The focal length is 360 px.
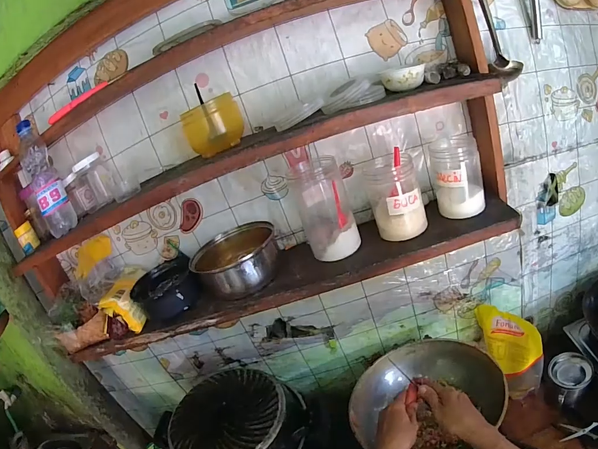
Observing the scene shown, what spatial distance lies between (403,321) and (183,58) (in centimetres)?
74.3

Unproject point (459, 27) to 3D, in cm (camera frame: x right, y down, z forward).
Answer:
(26.8, -36.2, 51.5)

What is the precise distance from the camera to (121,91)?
0.564 m

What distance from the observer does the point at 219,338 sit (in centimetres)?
82.8

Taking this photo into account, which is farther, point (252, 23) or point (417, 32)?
point (417, 32)

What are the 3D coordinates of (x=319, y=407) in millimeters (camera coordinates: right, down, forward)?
(30, 357, 629)

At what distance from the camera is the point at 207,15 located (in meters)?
0.553

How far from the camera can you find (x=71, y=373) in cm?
67.5

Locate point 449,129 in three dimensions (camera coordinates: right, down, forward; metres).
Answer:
(0.287, -0.190, 0.630)

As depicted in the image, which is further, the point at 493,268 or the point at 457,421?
the point at 493,268

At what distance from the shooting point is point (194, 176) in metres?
0.512

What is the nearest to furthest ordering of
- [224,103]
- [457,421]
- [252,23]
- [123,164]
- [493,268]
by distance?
[457,421], [252,23], [224,103], [123,164], [493,268]

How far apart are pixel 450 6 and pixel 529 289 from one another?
28.20 inches

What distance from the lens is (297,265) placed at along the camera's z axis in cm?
65.8

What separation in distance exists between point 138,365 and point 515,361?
1.011 metres

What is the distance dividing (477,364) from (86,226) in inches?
33.48

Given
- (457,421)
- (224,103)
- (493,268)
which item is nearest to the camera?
(457,421)

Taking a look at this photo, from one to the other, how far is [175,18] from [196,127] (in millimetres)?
237

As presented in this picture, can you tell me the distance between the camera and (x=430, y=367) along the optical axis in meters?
0.704

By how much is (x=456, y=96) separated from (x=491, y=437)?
48.5 centimetres

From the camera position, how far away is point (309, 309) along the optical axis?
793 millimetres

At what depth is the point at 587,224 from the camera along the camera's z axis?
69.6cm

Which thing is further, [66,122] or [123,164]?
[123,164]
